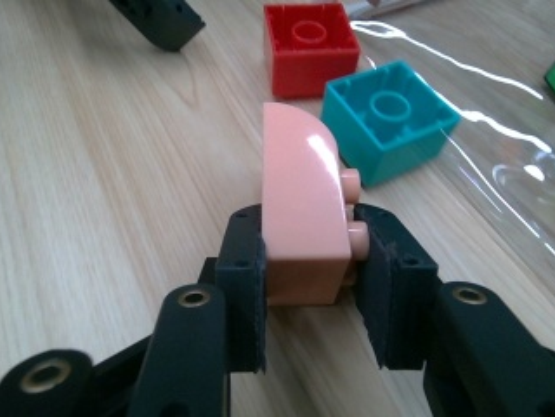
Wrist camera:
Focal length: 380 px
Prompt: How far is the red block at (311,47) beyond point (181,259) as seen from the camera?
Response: 0.024 meters

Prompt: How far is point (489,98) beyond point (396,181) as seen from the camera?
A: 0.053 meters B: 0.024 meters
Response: B

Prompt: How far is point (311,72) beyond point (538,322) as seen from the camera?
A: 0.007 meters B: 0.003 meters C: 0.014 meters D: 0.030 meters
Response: D

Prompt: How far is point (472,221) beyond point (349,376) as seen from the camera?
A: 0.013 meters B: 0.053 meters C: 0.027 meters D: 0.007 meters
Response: C

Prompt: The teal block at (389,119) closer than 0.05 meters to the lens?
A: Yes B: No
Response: B

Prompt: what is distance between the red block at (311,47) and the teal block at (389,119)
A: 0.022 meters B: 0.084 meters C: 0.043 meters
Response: C

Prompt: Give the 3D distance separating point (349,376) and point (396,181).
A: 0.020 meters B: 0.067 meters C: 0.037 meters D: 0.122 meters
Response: B

